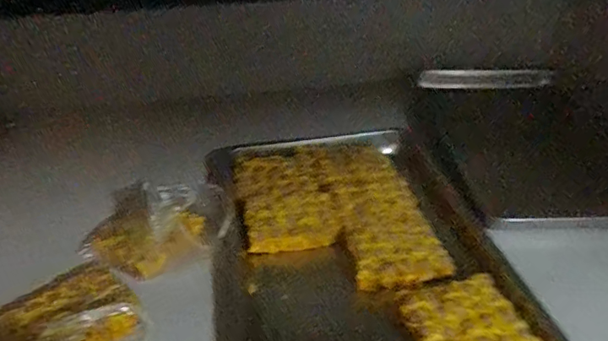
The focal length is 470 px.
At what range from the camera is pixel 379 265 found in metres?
0.69

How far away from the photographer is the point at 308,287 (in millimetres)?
682

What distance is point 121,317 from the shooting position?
2.046 ft

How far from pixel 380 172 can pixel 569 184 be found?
0.31 metres

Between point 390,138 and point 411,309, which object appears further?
point 390,138

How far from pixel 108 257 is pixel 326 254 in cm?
33.4

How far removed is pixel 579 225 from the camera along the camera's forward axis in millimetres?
785

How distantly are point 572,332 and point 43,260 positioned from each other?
87.5 centimetres

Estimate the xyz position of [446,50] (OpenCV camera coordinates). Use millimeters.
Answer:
(333, -282, 1102)

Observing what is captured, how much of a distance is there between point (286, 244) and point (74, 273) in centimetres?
32.2

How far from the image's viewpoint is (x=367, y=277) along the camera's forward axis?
67.5 centimetres

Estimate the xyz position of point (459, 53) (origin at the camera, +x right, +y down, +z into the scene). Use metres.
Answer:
(0.364, -0.273, 1.098)

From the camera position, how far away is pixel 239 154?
91.9 centimetres

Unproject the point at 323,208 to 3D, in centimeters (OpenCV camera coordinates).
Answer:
(3.3, 6.4, 78.6)

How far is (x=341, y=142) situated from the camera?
94.4 cm

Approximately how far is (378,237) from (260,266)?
18.8cm

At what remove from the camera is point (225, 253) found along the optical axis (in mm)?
736

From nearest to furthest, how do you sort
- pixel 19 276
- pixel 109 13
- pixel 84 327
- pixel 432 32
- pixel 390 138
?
pixel 109 13 < pixel 84 327 < pixel 19 276 < pixel 390 138 < pixel 432 32

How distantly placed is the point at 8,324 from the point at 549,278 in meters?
0.82

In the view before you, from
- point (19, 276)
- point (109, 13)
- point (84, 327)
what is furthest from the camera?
point (19, 276)

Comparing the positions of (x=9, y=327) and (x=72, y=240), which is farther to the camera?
(x=72, y=240)

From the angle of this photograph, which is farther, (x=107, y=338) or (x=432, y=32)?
(x=432, y=32)

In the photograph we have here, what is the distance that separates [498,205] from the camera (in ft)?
2.56
